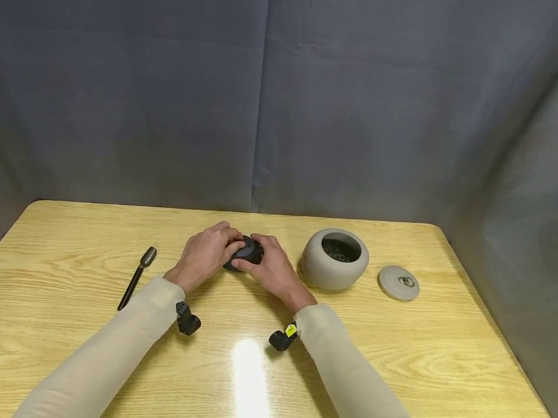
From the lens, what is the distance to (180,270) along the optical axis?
1.504ft

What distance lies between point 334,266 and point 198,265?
235mm

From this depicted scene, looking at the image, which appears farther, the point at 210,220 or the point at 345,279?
the point at 210,220

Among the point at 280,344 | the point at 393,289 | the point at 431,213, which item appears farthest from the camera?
the point at 431,213

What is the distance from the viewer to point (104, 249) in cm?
57.1

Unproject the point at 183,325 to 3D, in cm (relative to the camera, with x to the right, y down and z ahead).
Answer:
(-14.5, 19.4, 43.2)

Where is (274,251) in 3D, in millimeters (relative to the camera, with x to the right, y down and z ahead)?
(-8, 86, 526)

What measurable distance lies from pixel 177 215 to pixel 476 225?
65.1cm

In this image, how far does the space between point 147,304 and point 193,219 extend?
338 millimetres

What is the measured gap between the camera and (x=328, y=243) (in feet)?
1.997

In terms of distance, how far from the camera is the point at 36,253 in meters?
0.540

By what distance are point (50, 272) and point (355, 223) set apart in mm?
652

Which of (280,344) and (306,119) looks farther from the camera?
(306,119)

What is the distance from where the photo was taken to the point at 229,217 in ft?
2.310

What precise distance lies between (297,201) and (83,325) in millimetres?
495

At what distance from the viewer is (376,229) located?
2.391 ft

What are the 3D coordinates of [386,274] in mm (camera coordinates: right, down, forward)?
(223, 150, 623)

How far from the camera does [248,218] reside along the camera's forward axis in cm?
70.4

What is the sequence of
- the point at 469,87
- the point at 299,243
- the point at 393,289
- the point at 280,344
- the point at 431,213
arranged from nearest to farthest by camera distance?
the point at 280,344 < the point at 469,87 < the point at 393,289 < the point at 299,243 < the point at 431,213

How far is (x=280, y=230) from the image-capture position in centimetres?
67.3

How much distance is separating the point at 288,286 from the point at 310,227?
235mm

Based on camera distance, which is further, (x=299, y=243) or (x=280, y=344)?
(x=299, y=243)

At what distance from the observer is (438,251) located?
0.715 metres
